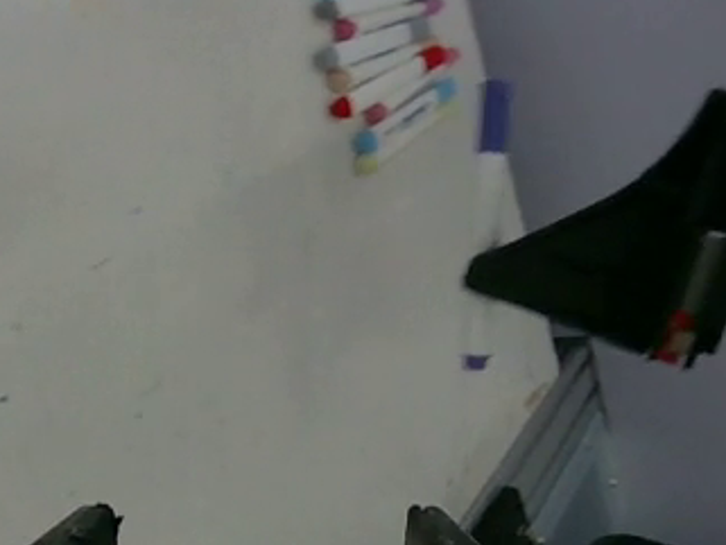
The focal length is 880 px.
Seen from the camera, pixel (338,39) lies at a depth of 20 in.
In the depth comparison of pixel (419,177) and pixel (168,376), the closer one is pixel (168,376).
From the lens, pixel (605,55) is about 27 in away.
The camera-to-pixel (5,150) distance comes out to 13 in.
